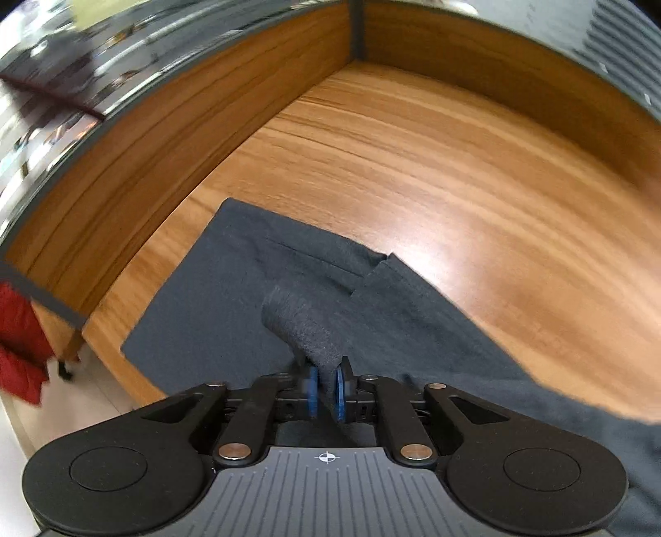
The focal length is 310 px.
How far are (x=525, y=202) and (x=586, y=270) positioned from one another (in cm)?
9.9

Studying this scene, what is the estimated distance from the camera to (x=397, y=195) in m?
0.276

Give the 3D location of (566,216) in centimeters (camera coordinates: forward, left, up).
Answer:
(26.5, -26.8, 7.3)

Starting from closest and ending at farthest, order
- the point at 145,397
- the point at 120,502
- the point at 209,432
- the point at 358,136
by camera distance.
the point at 120,502 < the point at 209,432 < the point at 145,397 < the point at 358,136

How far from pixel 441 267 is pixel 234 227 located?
183mm

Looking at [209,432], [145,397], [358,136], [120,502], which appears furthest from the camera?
[358,136]

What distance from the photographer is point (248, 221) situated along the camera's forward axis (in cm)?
26.9

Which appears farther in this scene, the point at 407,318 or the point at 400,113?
the point at 400,113

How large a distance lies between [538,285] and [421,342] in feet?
0.414

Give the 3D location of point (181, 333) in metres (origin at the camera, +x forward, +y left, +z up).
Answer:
(0.224, 0.117, -0.041)

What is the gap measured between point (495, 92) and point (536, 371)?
416mm

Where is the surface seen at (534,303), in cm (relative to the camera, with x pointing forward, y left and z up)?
(22.2, -17.7, -1.9)

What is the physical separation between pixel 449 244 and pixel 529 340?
0.107 metres

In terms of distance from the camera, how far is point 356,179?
0.287 metres

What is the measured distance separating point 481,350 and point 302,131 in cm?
29.5

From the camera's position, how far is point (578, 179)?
296 millimetres

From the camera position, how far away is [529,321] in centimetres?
21.5

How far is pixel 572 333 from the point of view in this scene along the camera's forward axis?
206 millimetres

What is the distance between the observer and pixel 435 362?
0.688 feet

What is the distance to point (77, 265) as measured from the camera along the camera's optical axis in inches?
8.96

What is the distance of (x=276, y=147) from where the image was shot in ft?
1.032

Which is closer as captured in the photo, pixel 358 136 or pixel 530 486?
pixel 530 486
